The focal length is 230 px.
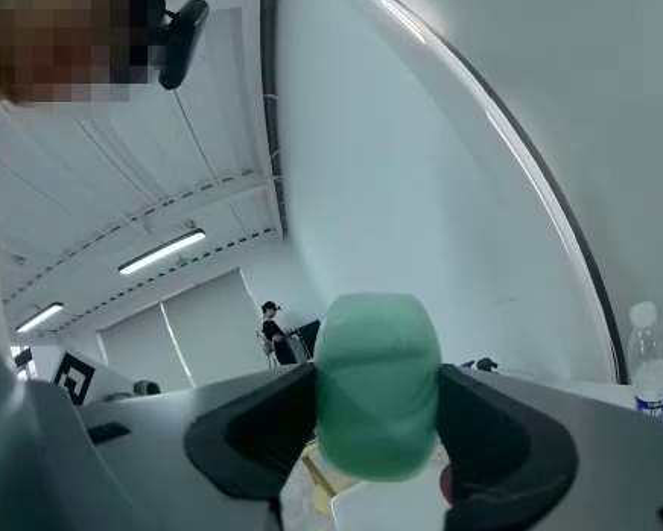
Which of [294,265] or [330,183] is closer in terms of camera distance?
[330,183]

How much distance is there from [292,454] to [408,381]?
0.05 metres

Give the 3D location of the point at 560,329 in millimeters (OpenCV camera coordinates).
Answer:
(407, 124, 285)

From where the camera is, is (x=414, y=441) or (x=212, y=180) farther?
(x=212, y=180)

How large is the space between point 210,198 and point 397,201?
96.70 inches

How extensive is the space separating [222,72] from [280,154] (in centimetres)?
91.3

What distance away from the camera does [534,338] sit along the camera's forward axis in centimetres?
34.5

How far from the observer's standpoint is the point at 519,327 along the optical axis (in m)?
0.38

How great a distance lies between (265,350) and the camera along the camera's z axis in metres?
3.42

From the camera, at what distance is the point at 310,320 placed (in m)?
4.05

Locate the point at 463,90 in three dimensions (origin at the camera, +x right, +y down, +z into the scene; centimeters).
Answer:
(28.8, -41.0, 39.5)

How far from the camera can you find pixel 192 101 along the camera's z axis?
1419mm

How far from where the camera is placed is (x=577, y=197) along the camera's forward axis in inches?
11.91

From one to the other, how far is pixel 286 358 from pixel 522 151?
3623 millimetres

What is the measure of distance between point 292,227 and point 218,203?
1.04 m

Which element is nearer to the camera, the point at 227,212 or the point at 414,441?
the point at 414,441

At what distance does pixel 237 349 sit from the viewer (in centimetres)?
405.2

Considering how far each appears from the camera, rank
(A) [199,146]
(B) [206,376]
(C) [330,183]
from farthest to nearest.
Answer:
(B) [206,376] > (A) [199,146] > (C) [330,183]

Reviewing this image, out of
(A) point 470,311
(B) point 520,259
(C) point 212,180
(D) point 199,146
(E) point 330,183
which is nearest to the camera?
(B) point 520,259

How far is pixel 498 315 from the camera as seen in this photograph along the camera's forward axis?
426 millimetres

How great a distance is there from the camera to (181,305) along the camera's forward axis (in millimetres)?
4152

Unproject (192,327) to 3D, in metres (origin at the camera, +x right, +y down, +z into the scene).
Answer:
(-2.635, 1.160, 4.089)

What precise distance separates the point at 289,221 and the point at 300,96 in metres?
2.27
